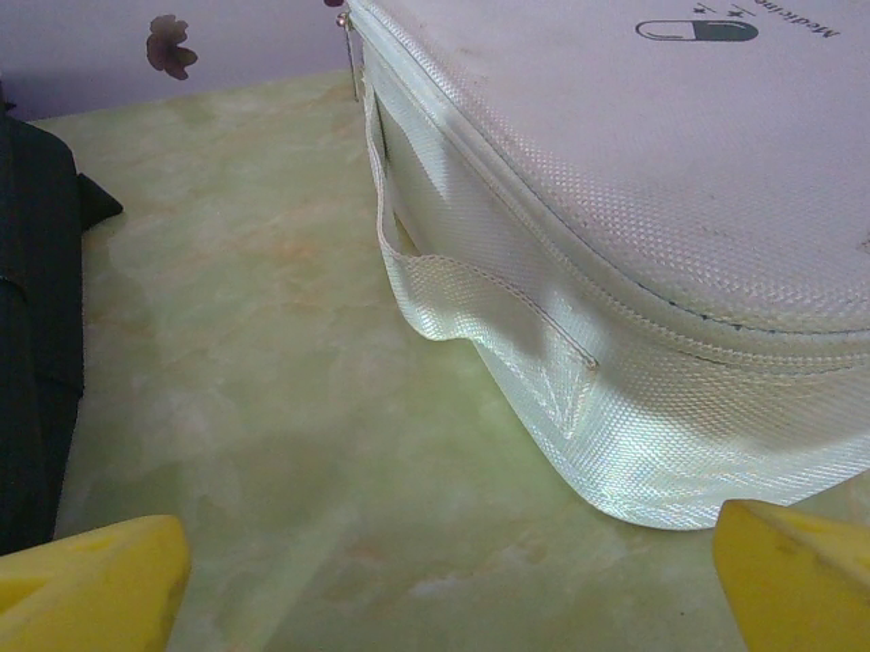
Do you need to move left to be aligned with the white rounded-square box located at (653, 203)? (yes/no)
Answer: No
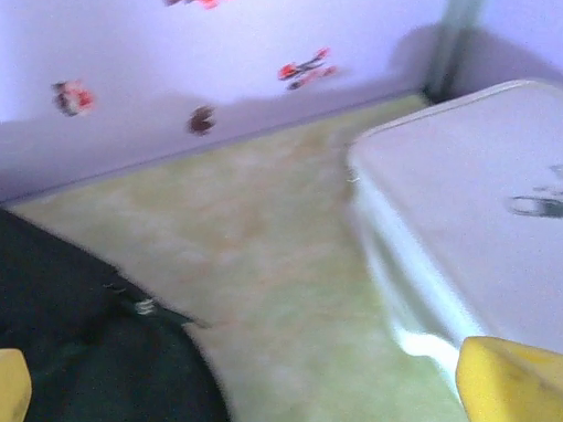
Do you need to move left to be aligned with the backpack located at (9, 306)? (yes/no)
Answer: Yes
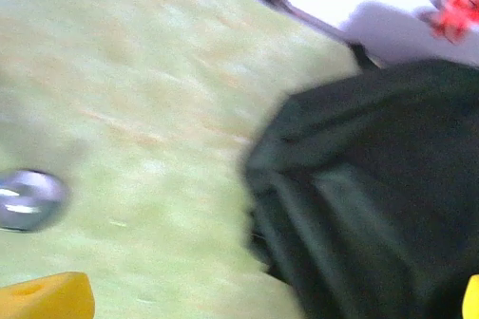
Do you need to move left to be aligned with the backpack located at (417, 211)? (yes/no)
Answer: No
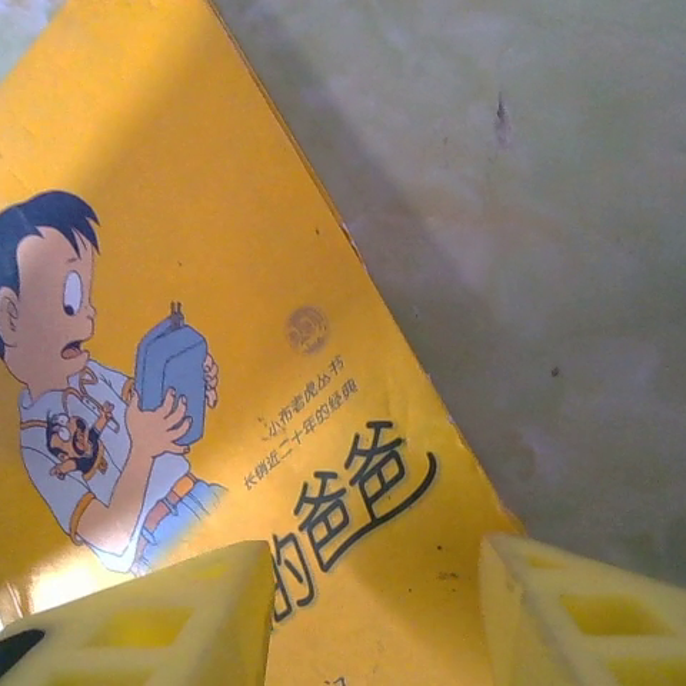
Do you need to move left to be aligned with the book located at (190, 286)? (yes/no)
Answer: Yes
